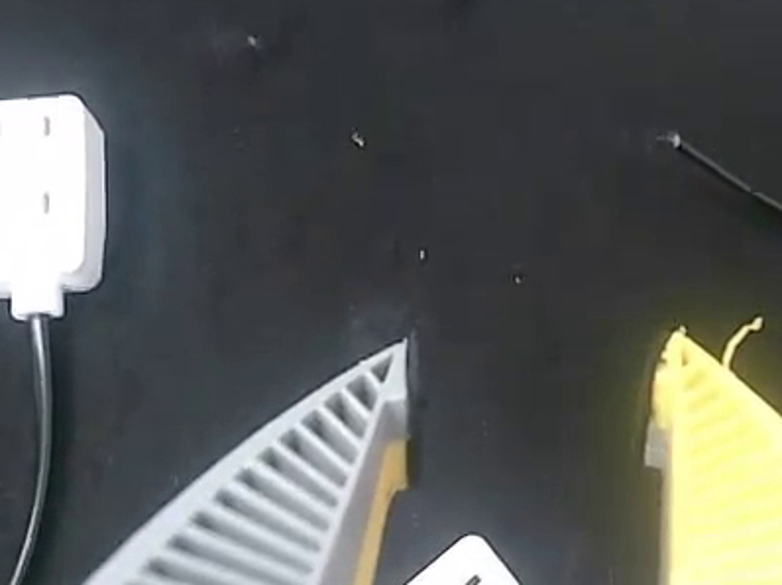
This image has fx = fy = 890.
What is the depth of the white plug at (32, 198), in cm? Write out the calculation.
Actual span ≈ 5.9 cm
Endpoints: (32, 99), (32, 315)
Span in the image = 315 - 99 = 216 px
Depth = focal length * actual span / span in the image = 890 * 5.9 / 216 = 24.3 cm
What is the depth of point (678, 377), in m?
0.117
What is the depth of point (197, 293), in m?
0.246
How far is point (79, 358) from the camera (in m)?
0.236
